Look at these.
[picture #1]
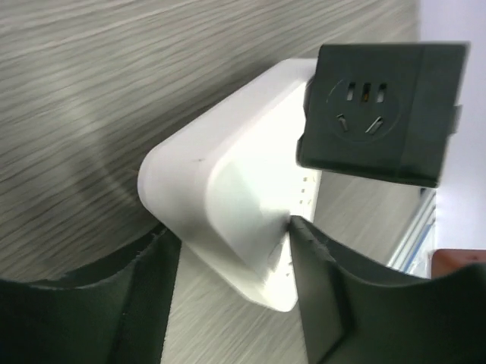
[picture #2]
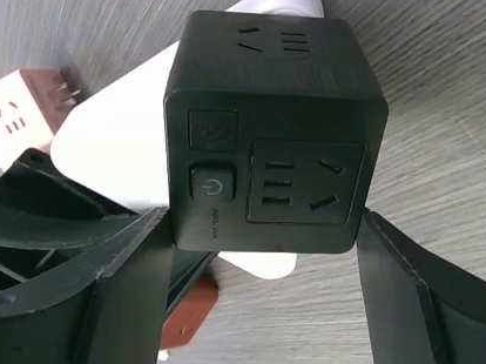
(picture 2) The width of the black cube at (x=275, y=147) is 5.6 centimeters.
